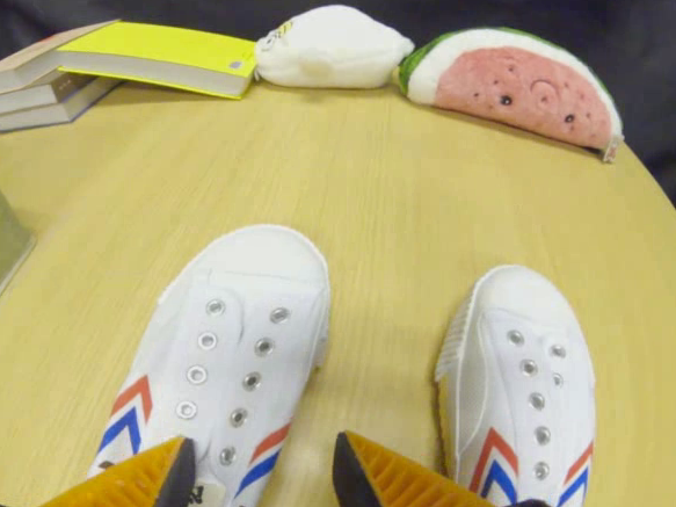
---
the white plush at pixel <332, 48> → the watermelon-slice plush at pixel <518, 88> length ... 0.225m
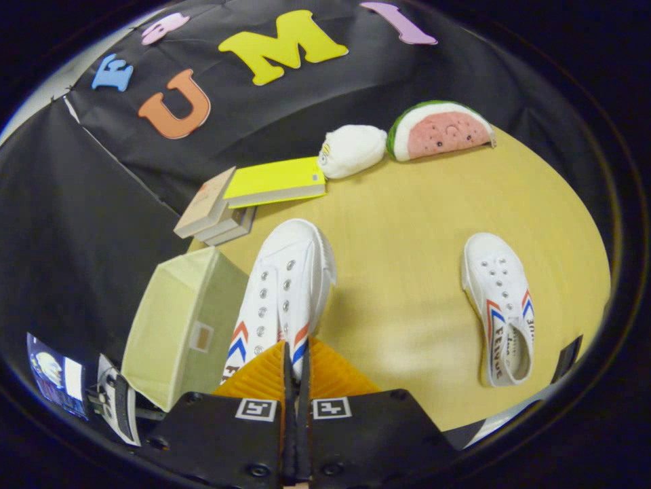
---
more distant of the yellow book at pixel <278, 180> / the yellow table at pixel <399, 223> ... the yellow book
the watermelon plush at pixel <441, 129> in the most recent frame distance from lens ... 0.377m
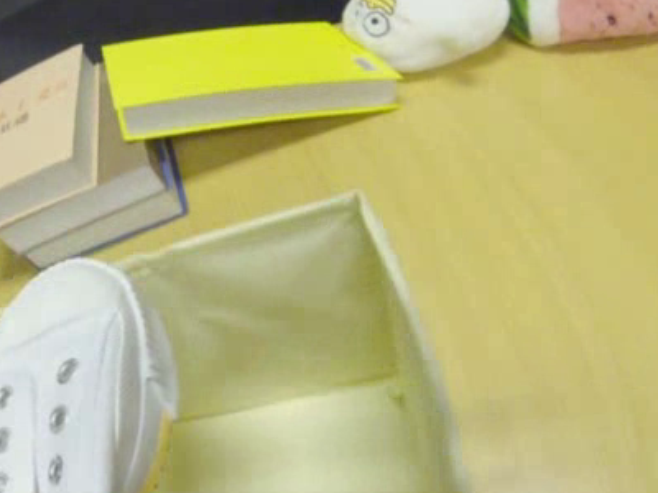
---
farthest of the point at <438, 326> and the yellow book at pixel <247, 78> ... the yellow book at pixel <247, 78>
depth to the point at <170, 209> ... 0.461m
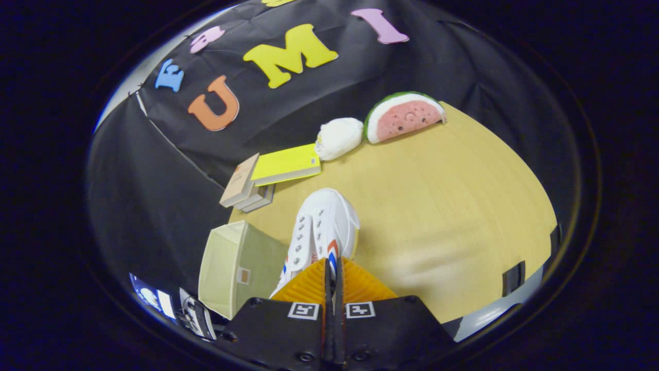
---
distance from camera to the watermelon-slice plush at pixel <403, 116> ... 0.436m
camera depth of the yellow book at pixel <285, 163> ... 0.591m
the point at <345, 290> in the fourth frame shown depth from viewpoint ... 0.085m
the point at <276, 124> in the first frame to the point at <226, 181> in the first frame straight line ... 0.121m
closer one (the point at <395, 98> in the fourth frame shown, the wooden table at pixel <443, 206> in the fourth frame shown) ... the wooden table at pixel <443, 206> in the fourth frame shown
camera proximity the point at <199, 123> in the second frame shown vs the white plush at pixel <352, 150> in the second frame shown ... the white plush at pixel <352, 150> in the second frame shown
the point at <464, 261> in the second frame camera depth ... 0.260m
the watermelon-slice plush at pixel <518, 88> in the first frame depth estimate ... 0.361m
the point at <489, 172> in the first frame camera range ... 0.330m
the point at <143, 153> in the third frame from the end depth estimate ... 0.630m
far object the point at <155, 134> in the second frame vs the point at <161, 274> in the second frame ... the point at <155, 134> in the second frame
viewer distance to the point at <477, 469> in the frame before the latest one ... 0.290m
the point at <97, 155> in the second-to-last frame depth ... 0.391m
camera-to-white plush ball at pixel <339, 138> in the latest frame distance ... 0.529m
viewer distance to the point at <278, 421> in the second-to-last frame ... 0.333m
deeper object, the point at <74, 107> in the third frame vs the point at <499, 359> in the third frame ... the point at <74, 107> in the third frame
